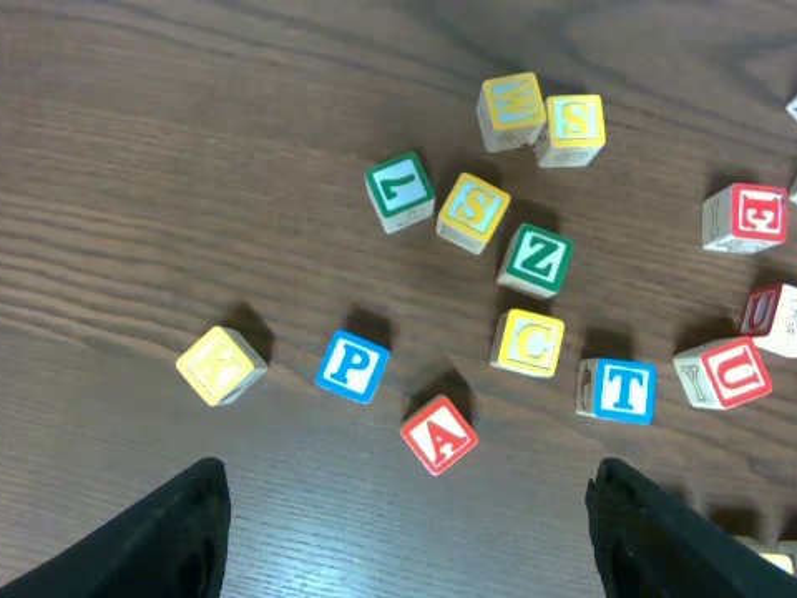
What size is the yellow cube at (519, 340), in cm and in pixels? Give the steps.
Physical size ≈ 3.4 cm
Endpoints: (495, 335), (559, 350)
Size in pixels = √((559 − 495)² + (350 − 335)²) = 66 px
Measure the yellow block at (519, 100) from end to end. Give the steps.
Physical size ≈ 2.9 cm
Endpoints: (488, 107), (540, 97)
Size in pixels = √((540 − 488)² + (107 − 97)²) = 53 px
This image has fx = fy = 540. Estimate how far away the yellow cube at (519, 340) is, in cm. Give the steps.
Distance = focal length × physical size / size in pixels = 540 × 3.4 / 66 = 27.8 cm
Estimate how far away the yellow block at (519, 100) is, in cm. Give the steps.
Distance = focal length × physical size / size in pixels = 540 × 2.9 / 53 = 29.5 cm
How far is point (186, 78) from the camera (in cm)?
33.2
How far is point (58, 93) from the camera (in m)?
0.331
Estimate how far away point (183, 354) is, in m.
0.277
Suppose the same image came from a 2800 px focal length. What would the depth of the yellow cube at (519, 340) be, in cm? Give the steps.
Distance = focal length × physical size / size in pixels = 2800 × 3.4 / 66 = 144.2 cm
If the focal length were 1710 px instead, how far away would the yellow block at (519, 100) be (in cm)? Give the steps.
Distance = focal length × physical size / size in pixels = 1710 × 2.9 / 53 = 93.6 cm
